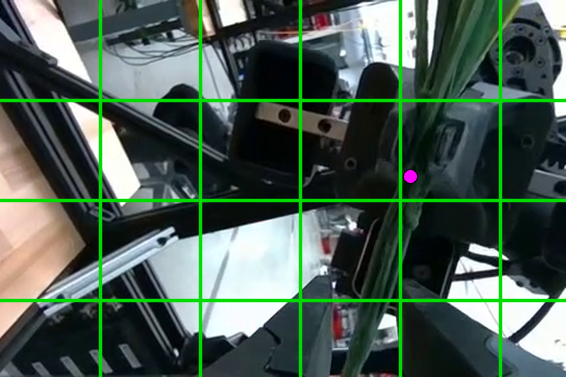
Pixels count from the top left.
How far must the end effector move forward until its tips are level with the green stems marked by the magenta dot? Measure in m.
0.010

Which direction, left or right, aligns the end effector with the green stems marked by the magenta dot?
right

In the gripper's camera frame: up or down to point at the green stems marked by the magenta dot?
up

